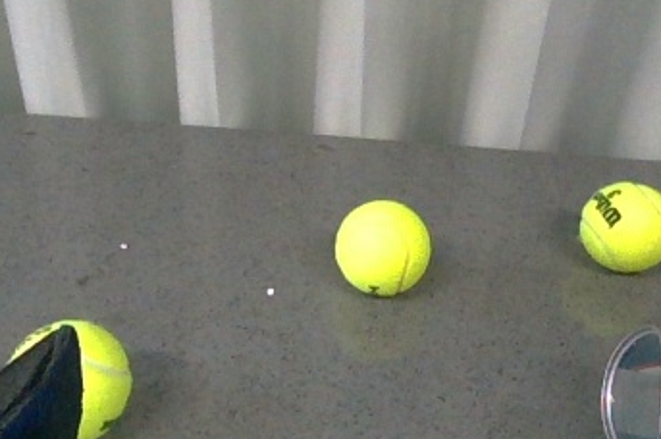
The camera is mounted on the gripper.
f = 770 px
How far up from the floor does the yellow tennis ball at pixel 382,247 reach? Roughly 61 millimetres
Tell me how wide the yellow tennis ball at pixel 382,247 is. Roughly 65 millimetres
